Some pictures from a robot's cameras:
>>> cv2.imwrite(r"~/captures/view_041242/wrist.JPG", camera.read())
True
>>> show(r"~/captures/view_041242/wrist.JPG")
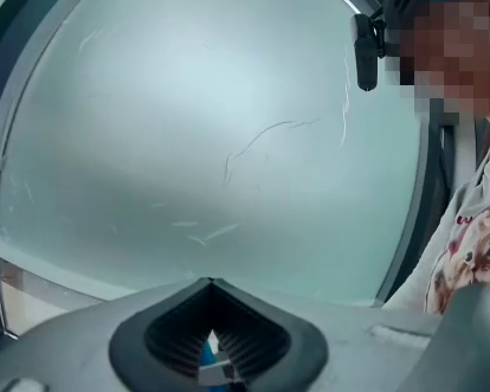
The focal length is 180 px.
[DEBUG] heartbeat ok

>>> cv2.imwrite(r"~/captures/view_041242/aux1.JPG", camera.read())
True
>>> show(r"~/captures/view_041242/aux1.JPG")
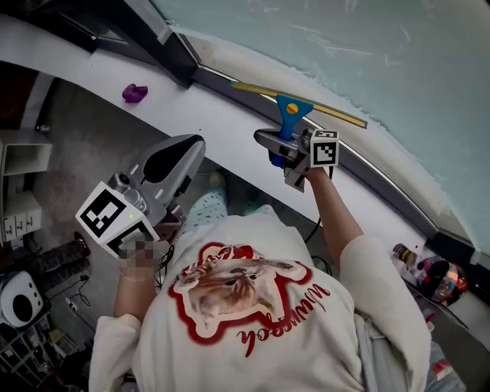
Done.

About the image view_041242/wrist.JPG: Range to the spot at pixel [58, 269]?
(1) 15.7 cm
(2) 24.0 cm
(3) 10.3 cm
2
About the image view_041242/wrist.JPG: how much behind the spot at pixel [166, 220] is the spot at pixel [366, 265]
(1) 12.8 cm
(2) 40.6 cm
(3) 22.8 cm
2
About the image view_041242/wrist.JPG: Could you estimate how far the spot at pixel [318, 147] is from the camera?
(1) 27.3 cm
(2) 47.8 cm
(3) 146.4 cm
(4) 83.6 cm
2
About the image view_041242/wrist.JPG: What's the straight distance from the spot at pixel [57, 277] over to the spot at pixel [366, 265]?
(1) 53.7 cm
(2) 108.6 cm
2
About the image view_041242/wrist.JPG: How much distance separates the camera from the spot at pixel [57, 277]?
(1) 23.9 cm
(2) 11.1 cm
1
